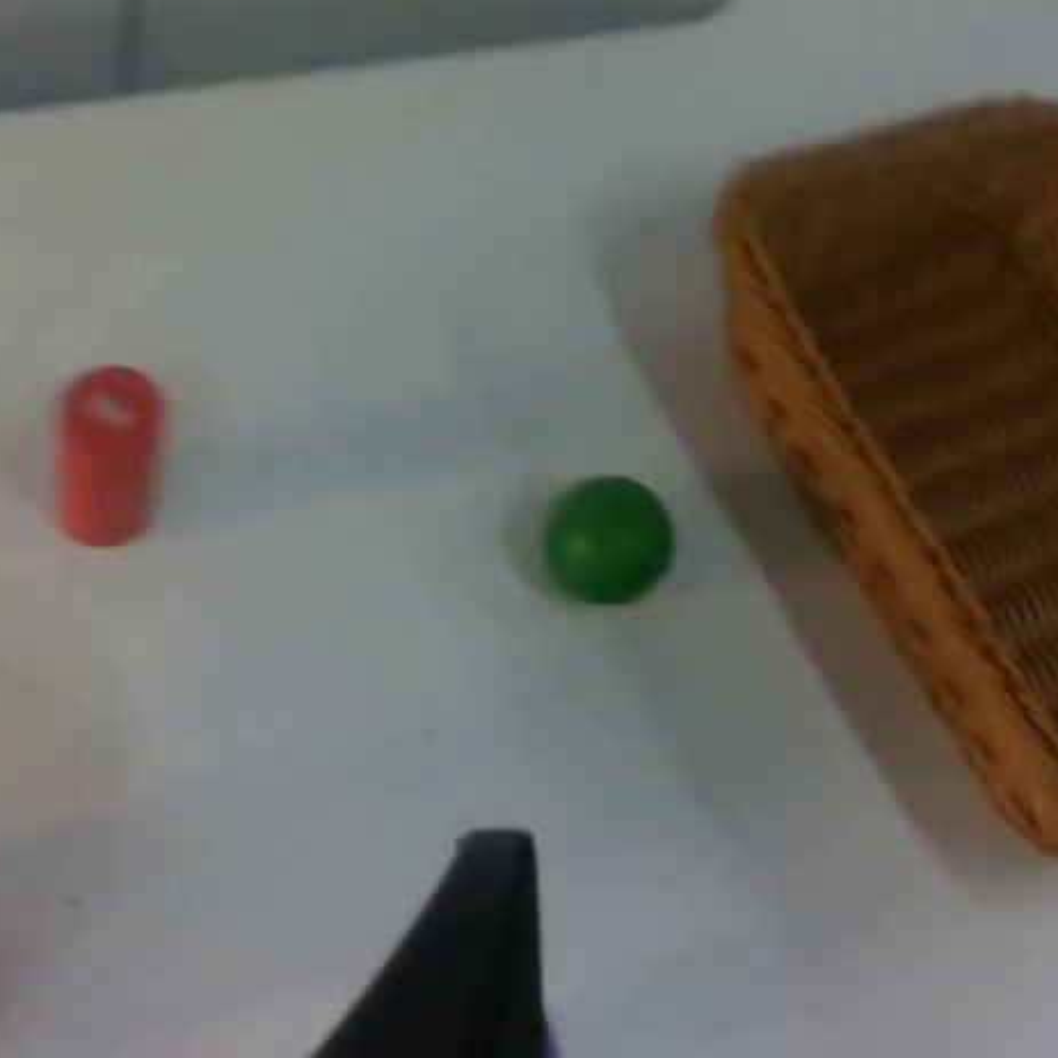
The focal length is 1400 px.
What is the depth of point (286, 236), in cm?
48.9
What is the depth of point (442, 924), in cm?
12.9
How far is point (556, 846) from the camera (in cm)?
42.0
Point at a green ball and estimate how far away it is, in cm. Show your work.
Pixel: (608, 531)
Endpoints: (544, 540), (672, 540)
Apparent size = 672 - 544 = 128 px
Actual size ≈ 4.2 cm
Depth = focal length × actual size / apparent size = 1400 × 4.2 / 128 = 45.9 cm
